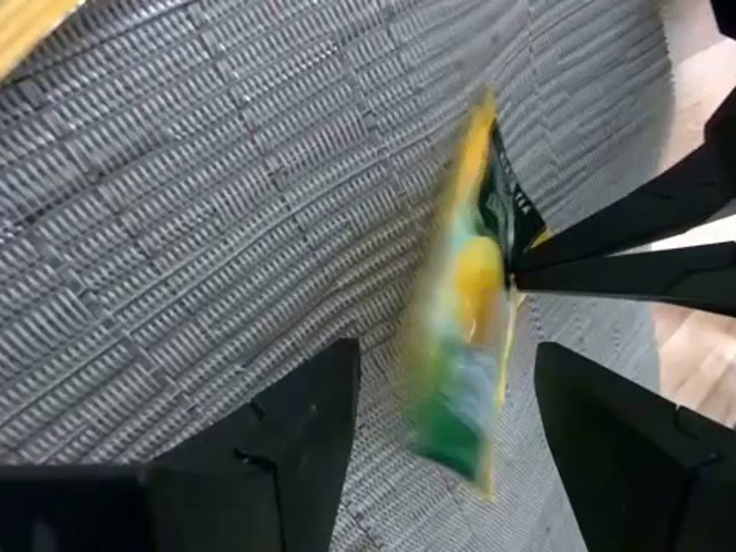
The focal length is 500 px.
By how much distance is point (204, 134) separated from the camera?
0.246 feet

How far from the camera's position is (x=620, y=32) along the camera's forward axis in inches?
5.03

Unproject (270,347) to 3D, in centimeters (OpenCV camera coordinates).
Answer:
(-1.7, 1.3, 9.1)

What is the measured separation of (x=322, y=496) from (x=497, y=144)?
7.9 centimetres

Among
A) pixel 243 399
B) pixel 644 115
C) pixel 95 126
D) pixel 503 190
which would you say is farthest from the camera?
pixel 644 115

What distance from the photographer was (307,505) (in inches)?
2.83

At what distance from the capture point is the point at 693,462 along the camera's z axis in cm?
5.6

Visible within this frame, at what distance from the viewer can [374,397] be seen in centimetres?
10.9

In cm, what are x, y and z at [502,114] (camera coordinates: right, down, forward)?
(3.0, -3.6, 10.7)

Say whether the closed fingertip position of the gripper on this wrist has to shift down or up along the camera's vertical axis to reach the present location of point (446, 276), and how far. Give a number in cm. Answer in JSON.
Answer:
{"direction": "up", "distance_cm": 2.0}

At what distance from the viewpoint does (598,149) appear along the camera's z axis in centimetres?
13.6

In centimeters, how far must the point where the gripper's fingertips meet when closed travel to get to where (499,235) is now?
3.2

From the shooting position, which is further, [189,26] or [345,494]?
[345,494]

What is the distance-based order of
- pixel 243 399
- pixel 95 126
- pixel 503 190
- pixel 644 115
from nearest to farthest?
pixel 95 126 < pixel 243 399 < pixel 503 190 < pixel 644 115

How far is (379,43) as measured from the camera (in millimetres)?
87

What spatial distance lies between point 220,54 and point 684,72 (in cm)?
15.3

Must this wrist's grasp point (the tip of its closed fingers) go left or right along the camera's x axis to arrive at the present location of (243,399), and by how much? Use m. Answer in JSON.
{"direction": "left", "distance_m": 0.042}

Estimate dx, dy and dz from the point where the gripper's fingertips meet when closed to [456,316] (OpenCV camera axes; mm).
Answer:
(0, -11, 1)

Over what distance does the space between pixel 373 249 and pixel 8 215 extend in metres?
0.06

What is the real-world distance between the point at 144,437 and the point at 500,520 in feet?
0.40

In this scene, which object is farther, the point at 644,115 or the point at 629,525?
the point at 644,115

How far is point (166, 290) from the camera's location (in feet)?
0.26

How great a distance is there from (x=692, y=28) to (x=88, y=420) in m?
0.19

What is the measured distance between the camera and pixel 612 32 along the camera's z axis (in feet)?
0.41

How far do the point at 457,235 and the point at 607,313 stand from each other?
9.5 cm

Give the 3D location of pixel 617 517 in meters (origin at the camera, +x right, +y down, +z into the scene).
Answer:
(0.037, 0.036, 0.070)

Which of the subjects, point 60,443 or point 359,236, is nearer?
point 60,443
